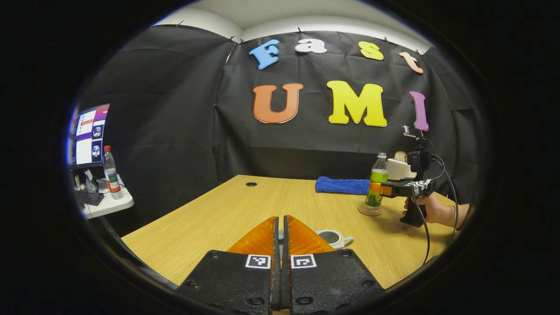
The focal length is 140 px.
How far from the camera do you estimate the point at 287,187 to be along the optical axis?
63.1cm

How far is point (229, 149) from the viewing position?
869mm

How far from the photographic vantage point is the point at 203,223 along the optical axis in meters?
0.285

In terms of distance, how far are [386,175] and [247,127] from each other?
0.756 metres

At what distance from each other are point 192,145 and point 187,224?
2.054 feet

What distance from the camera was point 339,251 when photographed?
0.066m

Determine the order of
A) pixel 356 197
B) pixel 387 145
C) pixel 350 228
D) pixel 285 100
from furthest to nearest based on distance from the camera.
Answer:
pixel 285 100, pixel 387 145, pixel 356 197, pixel 350 228

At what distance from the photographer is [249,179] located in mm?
755

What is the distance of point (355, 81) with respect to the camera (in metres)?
0.608

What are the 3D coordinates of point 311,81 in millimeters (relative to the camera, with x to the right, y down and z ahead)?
(188, -535, 705)

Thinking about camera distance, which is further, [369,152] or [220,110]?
[220,110]

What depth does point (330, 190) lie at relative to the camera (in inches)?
21.60

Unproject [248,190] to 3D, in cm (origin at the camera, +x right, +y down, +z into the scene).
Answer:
(-13.6, 14.8, 58.2)

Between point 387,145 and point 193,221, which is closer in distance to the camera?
point 193,221

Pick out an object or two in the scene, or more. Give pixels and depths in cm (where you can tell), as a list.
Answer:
- open white teapot [334, 238]
- wooden table [227, 214]: 35.5 cm
- monitor [90, 135]
- teapot lid [280, 236]
- bottle [379, 175]: 32.5 cm

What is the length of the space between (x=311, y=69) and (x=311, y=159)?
644mm

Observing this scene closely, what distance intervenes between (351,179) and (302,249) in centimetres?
71.1

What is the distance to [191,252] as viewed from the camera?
0.171 meters
